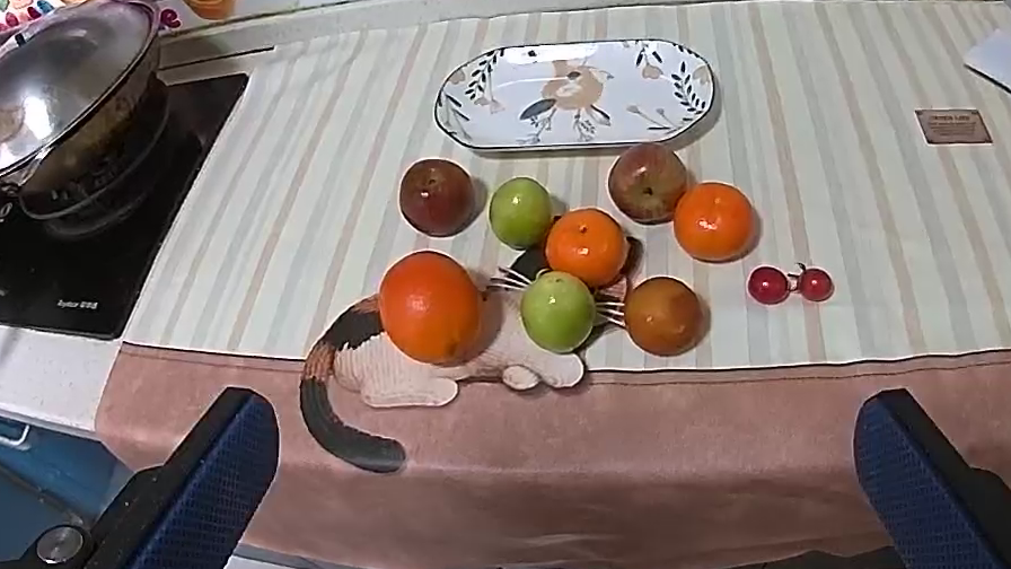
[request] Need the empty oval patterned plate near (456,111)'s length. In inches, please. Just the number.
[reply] 11.2
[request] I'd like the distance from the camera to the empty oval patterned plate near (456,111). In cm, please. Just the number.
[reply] 70.2
